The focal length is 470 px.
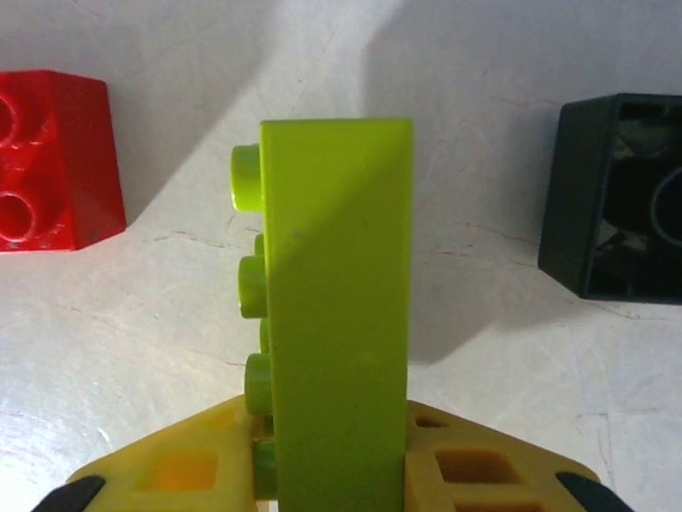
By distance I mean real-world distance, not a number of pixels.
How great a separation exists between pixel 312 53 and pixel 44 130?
1.99 inches

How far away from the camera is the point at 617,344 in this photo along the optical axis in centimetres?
10.3

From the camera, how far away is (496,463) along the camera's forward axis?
0.228 ft

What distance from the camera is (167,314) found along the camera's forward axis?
0.345 ft

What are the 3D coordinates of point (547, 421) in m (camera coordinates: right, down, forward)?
(0.047, 0.038, 0.108)

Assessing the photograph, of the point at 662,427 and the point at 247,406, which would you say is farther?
the point at 662,427

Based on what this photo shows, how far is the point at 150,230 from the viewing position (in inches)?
3.95

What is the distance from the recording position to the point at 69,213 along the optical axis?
8.2 centimetres

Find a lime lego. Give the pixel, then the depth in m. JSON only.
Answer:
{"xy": [333, 284], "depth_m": 0.061}

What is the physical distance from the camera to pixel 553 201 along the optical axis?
89 mm

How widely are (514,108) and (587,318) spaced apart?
0.047 metres

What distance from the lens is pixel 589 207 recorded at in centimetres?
7.4

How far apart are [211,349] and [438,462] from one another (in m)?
0.058

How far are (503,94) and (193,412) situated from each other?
3.85 inches

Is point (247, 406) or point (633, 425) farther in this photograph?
point (633, 425)

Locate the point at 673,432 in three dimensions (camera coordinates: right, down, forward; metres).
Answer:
(0.074, 0.039, 0.108)

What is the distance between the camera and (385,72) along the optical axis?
0.091 meters

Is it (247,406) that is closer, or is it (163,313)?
(247,406)
